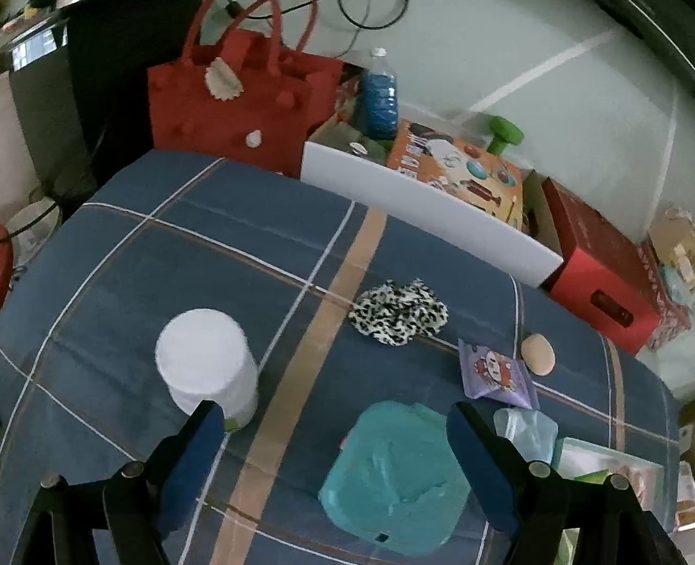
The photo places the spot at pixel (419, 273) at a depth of 13.6 inches.
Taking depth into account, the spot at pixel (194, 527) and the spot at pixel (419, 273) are 12.8 inches apart.
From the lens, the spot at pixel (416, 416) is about 6.6 inches away.
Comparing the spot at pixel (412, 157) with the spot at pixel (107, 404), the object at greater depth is the spot at pixel (412, 157).
